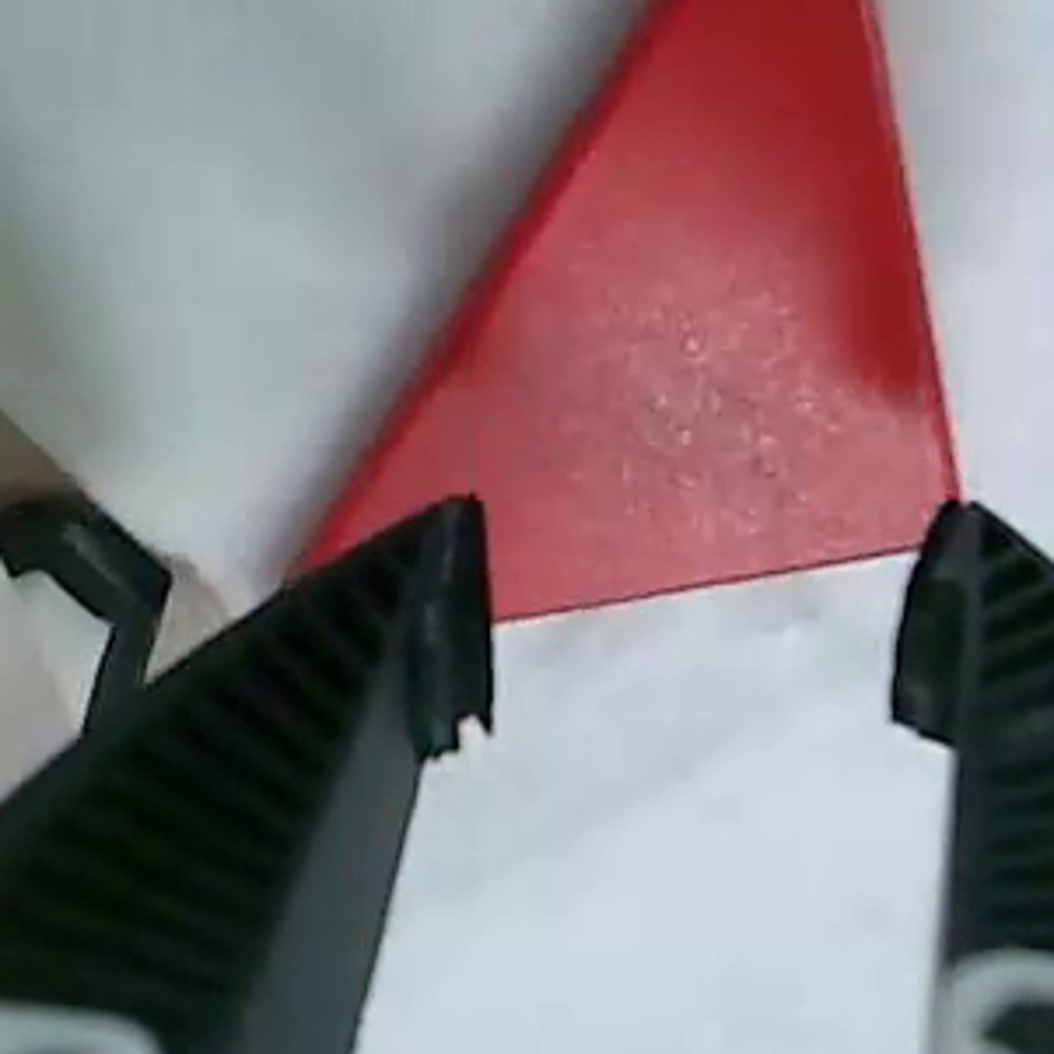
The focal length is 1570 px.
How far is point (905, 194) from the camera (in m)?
0.134
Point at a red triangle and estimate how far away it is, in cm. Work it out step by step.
Position in the image: (684, 393)
Edge pixels: (559, 159), (941, 400)
Size in the image = sqrt((941 - 559)^2 + (400 - 159)^2) = 452 px
Physical size: about 4.0 cm
Depth = focal length * physical size / size in the image = 1570 * 4.0 / 452 = 13.9 cm
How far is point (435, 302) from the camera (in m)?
0.143
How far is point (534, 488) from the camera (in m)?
0.147
